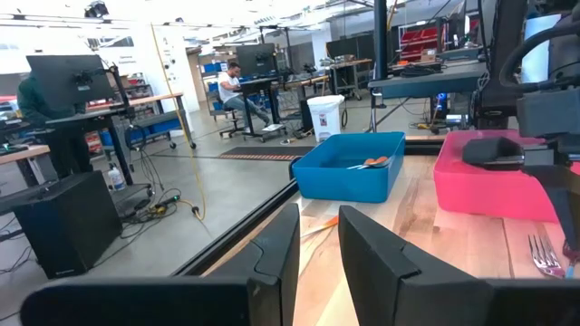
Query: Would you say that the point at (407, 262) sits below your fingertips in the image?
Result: Yes.
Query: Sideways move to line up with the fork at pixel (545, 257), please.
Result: The left/right gap between the gripper fingers and the fork at pixel (545, 257) measures 27.9 centimetres right.
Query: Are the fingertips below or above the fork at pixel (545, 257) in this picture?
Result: In the picture, the fingertips are above the fork at pixel (545, 257).
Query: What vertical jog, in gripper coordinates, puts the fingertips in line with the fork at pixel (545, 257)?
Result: The gripper's vertical error to the fork at pixel (545, 257), expressed in its own frame, is 15.8 centimetres down.
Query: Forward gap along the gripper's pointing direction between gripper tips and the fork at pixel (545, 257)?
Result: The approach depth from the fingertips to the fork at pixel (545, 257) is about 18.2 centimetres.
